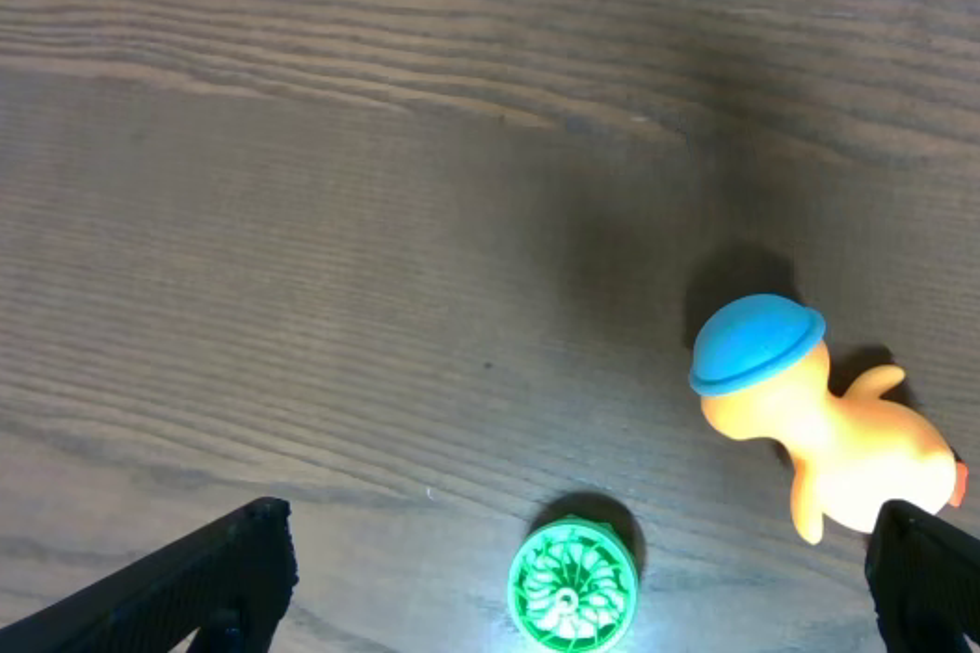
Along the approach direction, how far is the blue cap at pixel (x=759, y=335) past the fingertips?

4.6 inches from the fingertips.

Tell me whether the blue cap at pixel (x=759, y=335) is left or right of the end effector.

I'm going with right.

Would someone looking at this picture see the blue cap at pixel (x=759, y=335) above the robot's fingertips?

Yes.

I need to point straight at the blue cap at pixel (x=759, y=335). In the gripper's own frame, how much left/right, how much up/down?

Move the gripper 2.6 inches right and 1.1 inches down.

